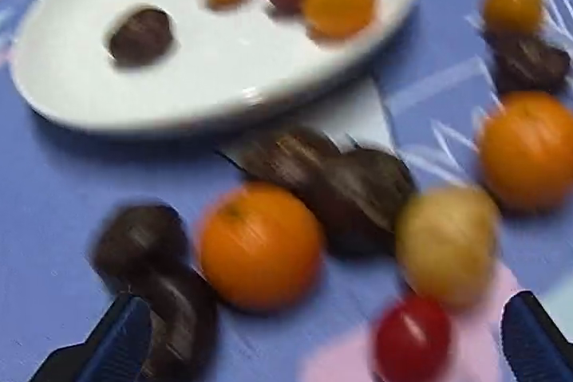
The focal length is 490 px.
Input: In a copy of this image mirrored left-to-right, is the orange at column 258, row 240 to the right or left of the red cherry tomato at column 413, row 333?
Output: Right.
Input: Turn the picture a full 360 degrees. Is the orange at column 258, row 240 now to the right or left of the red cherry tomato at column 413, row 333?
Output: Left.
